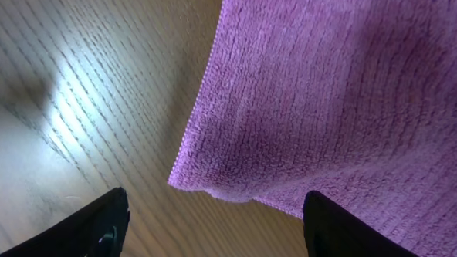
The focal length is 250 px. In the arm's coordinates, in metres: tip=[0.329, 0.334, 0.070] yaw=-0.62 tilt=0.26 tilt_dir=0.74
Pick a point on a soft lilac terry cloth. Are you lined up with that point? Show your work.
Soft lilac terry cloth: at (326, 115)
Where the gripper would land: (208, 155)
Error right in the picture ≈ 0.076 m
Error up in the picture ≈ 0.025 m
Picture right, in the arm's axes = (cos(yaw), sin(yaw)) = (cos(-0.62), sin(-0.62)) = (0.814, -0.581)
Picture up, in the arm's axes = (-sin(yaw), cos(yaw)) = (0.581, 0.814)
Move = error right · picture right + error up · picture up = 0.076 · (0.814, -0.581) + 0.025 · (0.581, 0.814) = (0.076, -0.024) m
Goal = tip + move = (0.329, 0.334) + (0.076, -0.024) = (0.405, 0.310) m
Length of the move = √(0.076² + (-0.024)²) = 0.080 m
Lined up (within 0.02 m)? 0.080 ≥ 0.02, so no
